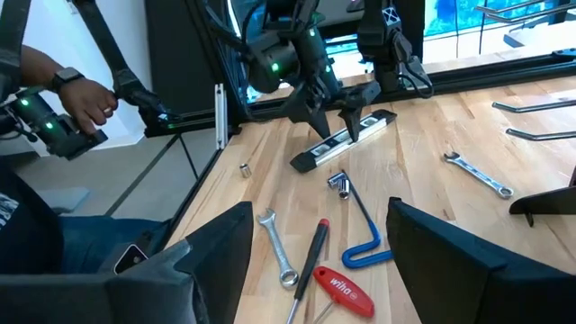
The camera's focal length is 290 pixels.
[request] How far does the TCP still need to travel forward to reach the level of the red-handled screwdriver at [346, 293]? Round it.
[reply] about 14 cm
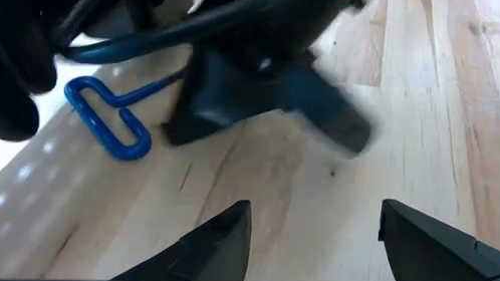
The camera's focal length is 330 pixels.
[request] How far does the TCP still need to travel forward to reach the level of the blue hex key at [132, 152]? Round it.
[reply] about 10 cm
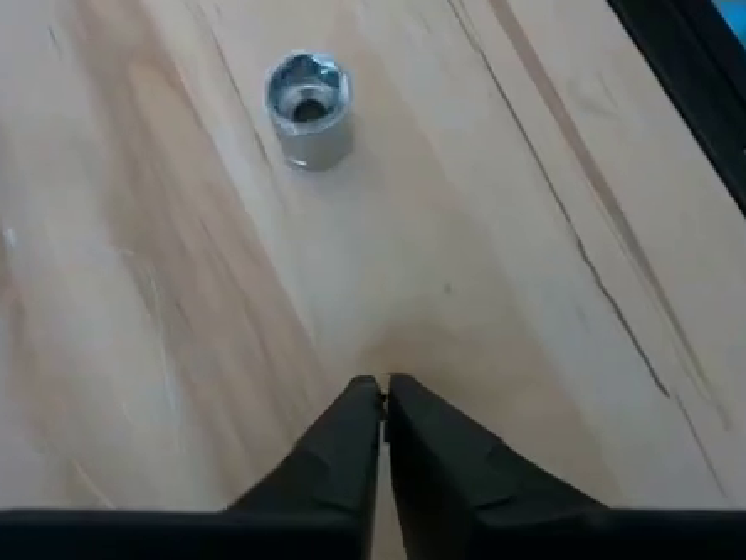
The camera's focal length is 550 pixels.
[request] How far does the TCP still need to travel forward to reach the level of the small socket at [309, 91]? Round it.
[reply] about 3 cm
